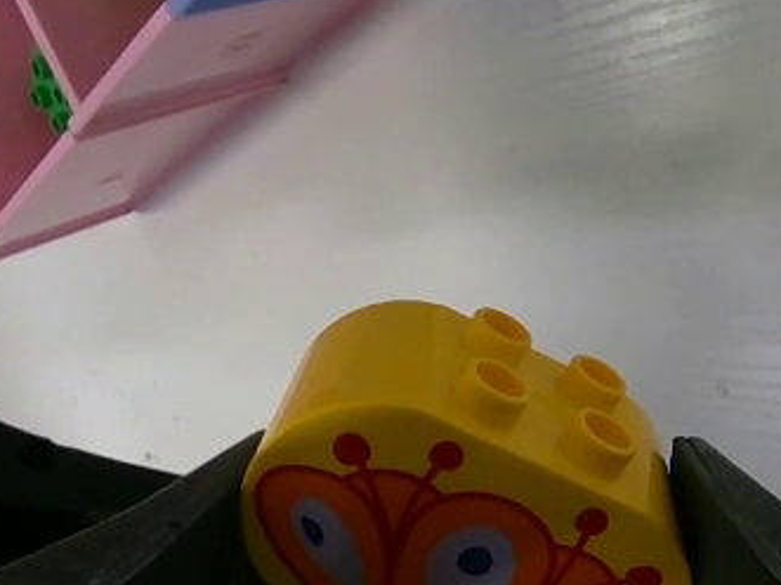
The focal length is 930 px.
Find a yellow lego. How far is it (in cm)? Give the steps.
Pixel: (458, 505)
Endpoints: (251, 553), (666, 488)
Apparent size = sqrt((666 - 251)**2 + (553 - 488)**2) = 420 px
Physical size ~ 5.5 cm
Depth = focal length * physical size / apparent size = 930 * 5.5 / 420 = 12.2 cm
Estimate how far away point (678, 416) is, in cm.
25.4
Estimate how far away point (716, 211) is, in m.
0.22
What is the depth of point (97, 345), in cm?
50.7
